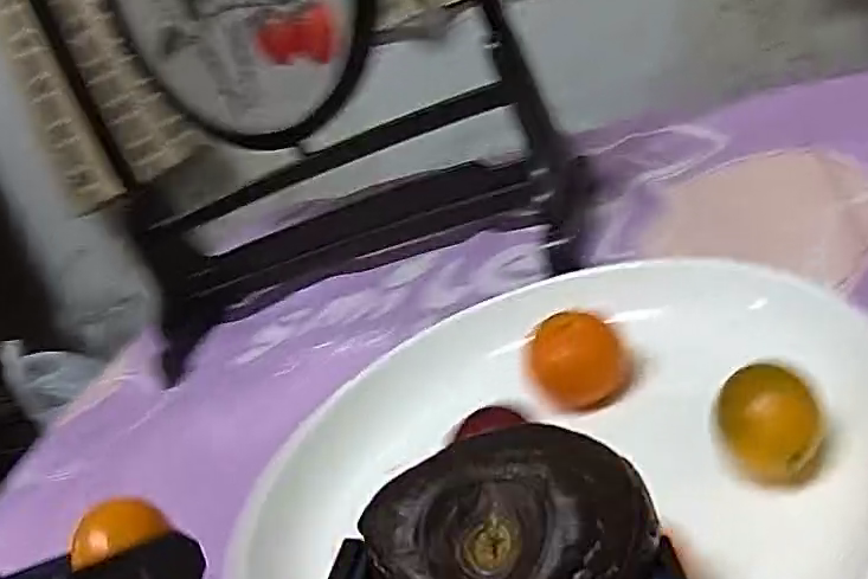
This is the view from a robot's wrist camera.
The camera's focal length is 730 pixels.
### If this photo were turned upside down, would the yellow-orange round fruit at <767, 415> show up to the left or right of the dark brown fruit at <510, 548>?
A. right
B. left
B.

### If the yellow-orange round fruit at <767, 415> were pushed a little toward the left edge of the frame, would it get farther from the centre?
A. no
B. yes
A.

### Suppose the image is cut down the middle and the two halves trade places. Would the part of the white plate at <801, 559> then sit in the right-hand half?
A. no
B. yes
A.

